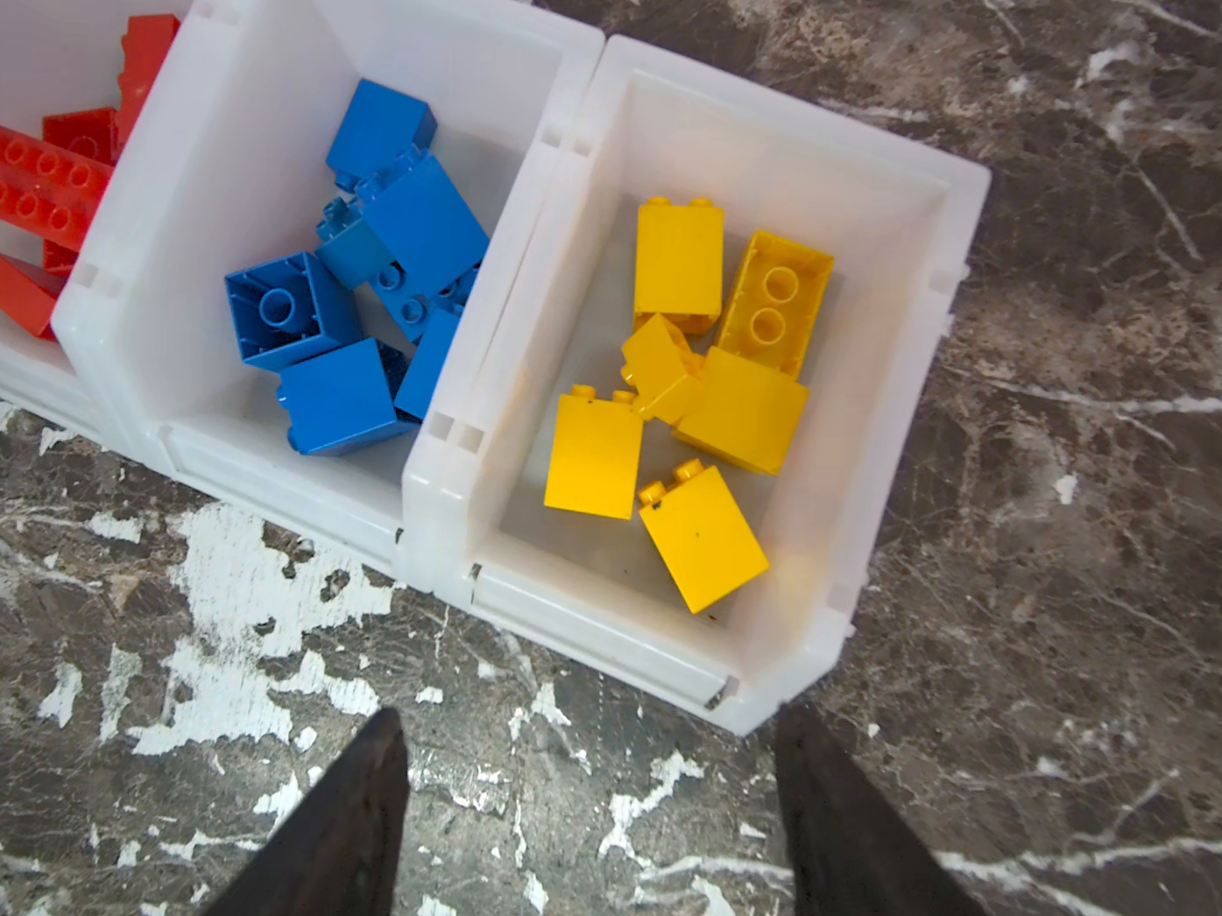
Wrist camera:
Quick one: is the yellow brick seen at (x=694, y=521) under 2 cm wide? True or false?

False

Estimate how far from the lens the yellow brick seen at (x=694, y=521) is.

20.9 cm

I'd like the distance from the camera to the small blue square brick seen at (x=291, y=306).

22.6 cm

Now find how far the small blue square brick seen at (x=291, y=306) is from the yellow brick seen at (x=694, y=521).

16.9 cm

